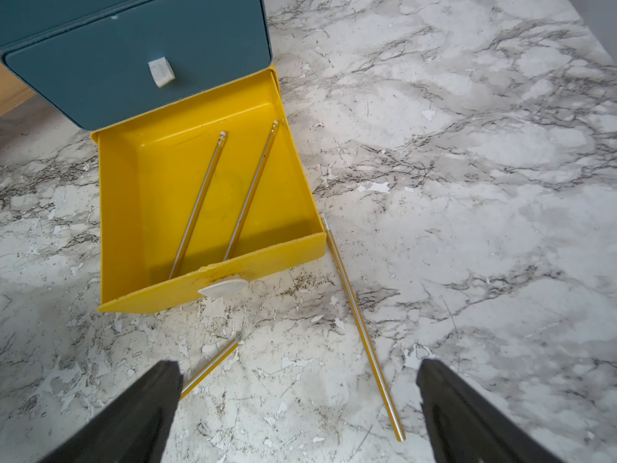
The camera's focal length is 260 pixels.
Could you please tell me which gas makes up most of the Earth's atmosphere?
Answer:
Nitrogen
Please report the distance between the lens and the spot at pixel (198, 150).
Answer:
30.4 cm.
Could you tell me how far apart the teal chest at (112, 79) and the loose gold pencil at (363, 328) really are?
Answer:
28.5 cm.
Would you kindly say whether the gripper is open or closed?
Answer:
The gripper is open.
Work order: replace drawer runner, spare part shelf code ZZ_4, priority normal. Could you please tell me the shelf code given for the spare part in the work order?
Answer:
The shelf code for the spare part is ZZ_4.
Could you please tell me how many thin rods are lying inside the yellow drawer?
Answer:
Two rods
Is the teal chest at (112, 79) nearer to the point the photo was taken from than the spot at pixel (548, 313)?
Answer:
Yes.
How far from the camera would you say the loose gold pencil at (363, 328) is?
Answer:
23.0 cm.
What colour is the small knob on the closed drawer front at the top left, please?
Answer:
White
